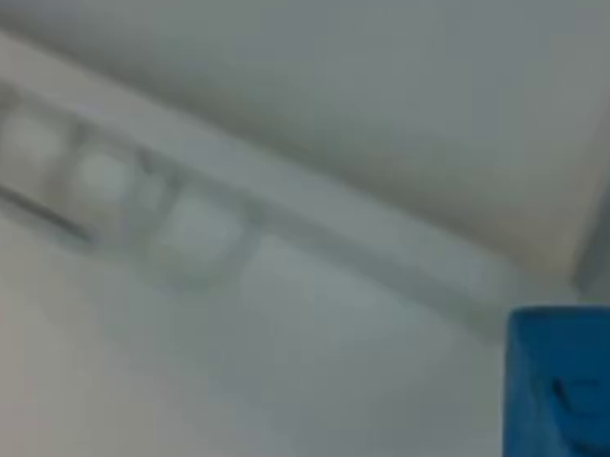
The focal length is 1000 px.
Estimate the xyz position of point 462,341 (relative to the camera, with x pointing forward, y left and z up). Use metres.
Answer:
(0.301, -0.048, -0.034)

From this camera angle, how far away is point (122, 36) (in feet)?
1.145

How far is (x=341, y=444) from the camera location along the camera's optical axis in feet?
0.974

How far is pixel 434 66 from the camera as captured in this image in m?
0.330

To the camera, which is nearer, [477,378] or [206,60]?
[477,378]

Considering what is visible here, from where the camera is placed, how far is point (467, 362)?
299 millimetres

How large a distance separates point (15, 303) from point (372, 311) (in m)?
0.114

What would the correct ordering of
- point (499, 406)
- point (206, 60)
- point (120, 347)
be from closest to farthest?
point (499, 406), point (120, 347), point (206, 60)

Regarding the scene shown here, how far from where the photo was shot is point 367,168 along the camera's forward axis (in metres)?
0.323

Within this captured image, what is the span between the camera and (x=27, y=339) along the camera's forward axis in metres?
0.322

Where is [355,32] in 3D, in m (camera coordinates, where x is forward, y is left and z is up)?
(0.338, -0.017, 0.065)

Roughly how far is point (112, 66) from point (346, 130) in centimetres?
8.3

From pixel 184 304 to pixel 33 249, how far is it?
54 mm

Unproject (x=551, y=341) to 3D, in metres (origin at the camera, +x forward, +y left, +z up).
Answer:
(0.133, -0.033, -0.015)

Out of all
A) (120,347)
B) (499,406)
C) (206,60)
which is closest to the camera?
(499,406)

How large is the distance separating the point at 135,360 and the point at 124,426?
0.81 inches

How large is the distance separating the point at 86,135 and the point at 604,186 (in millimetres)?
169

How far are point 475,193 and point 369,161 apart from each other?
1.41 inches

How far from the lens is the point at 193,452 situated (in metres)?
0.303

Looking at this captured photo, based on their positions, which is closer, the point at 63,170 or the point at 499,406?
the point at 499,406

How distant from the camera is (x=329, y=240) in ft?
1.041

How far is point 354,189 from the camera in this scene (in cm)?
32.1
